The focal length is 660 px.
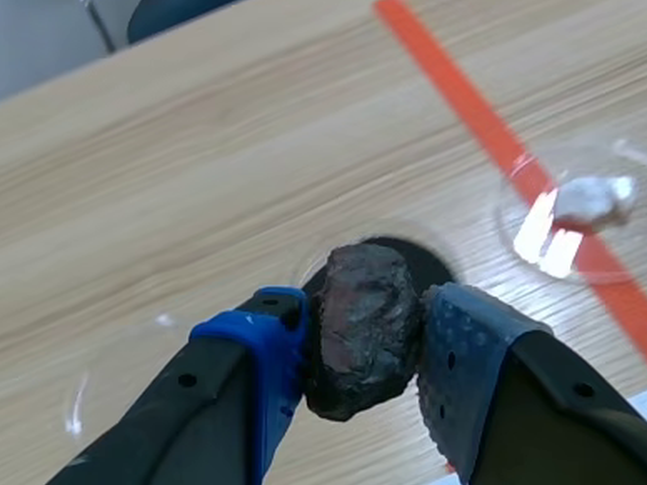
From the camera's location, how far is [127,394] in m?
0.32

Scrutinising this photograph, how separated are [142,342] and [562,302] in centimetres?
21.3

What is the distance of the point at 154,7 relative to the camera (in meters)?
1.07

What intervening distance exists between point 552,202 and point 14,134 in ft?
1.19

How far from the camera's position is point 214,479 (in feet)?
0.31

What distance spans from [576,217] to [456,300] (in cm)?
24.0

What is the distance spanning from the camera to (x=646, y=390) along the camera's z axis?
0.936 ft

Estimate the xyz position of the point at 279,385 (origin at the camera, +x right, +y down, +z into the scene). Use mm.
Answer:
(-8, 26, 118)

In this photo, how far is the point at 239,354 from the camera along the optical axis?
4.14 inches

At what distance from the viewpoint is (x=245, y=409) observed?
107 mm

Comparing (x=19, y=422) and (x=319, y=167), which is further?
(x=319, y=167)

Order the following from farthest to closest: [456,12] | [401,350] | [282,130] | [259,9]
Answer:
[259,9] > [456,12] > [282,130] > [401,350]

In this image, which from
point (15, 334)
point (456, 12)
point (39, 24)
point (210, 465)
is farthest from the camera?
point (39, 24)

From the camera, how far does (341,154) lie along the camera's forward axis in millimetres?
401

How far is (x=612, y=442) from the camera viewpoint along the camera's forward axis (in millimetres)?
80

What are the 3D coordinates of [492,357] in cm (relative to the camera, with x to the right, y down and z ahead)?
(2.7, 1.9, 10.5)

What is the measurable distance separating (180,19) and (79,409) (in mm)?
841

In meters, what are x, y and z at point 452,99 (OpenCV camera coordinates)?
(0.078, -0.086, 0.412)

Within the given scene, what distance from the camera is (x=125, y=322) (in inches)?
13.82

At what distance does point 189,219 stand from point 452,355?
29.0 cm

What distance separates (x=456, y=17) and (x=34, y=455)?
37.5 cm

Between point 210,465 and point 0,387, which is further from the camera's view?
point 0,387

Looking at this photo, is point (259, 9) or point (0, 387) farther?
point (259, 9)
